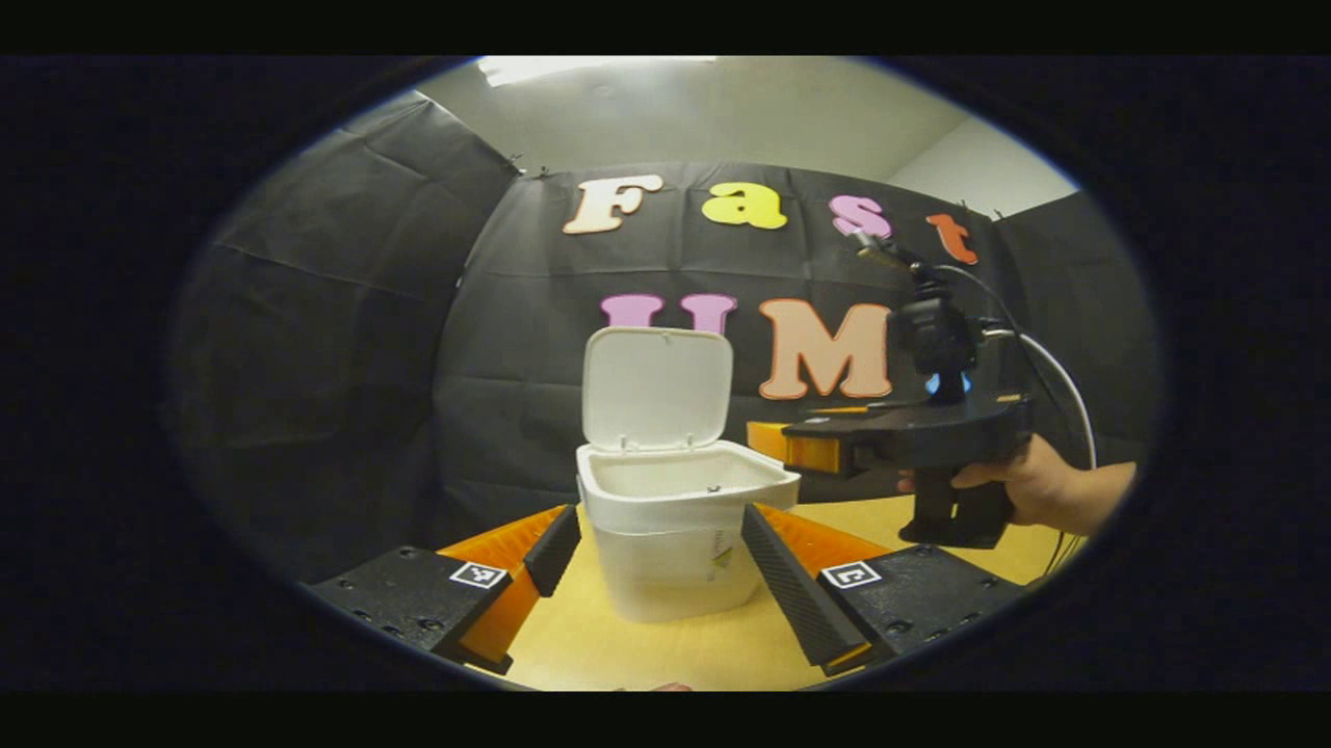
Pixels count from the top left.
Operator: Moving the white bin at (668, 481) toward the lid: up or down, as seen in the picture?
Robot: up
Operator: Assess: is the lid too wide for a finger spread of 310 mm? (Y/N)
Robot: N
